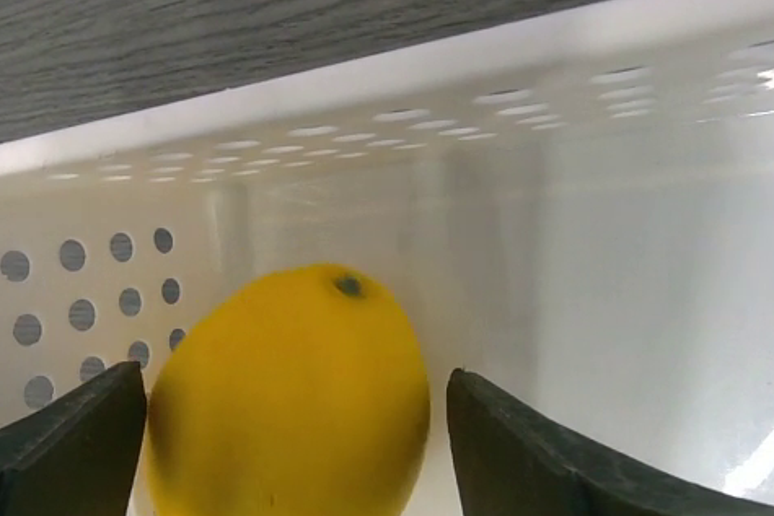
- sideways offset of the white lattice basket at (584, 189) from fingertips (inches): 2.6 to the right
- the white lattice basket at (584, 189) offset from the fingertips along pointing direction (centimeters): 3.2
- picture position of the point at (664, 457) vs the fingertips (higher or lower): lower
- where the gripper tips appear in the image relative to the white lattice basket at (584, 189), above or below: below
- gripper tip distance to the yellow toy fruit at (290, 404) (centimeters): 2.5
